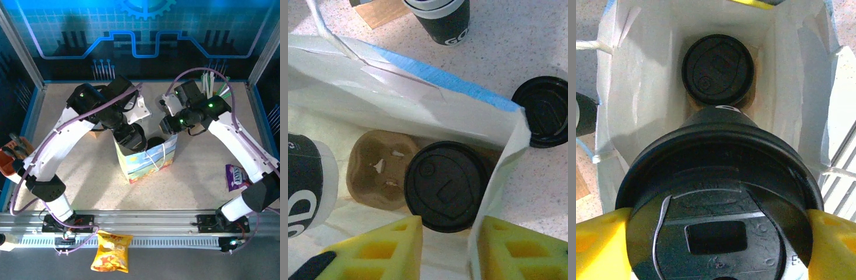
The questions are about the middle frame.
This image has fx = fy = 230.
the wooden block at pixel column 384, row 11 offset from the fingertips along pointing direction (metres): 0.35
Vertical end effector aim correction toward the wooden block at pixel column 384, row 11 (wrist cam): up
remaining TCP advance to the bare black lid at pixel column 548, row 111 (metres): 0.22
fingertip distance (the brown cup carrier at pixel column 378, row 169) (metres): 0.25
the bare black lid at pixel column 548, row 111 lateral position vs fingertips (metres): right by 0.13
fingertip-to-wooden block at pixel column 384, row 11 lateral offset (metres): left by 0.10
